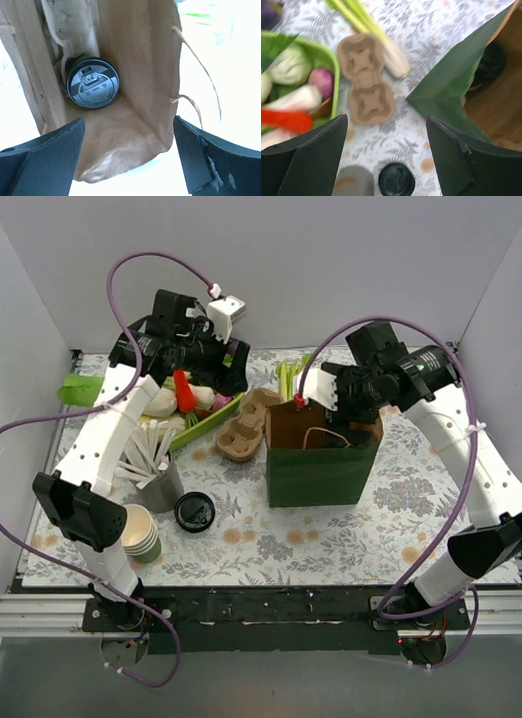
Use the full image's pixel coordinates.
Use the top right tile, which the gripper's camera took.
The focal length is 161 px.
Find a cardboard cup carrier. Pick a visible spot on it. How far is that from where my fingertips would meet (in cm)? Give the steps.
Where the fingertips would meet: at (386, 118), depth ≈ 14.9 cm
Cardboard cup carrier: at (367, 79), depth ≈ 37.5 cm
Forward = object depth - fingertip depth = 37.5 - 14.9 = 22.6 cm
Right of the fingertips ≈ -4.6 cm
Down from the fingertips ≈ -6.4 cm
Distance = √(forward² + right² + down²) = √(22.6² + (-4.6)² + (-6.4)²) = 23.9 cm
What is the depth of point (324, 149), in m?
0.097
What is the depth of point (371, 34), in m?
0.375
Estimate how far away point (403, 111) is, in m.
0.447
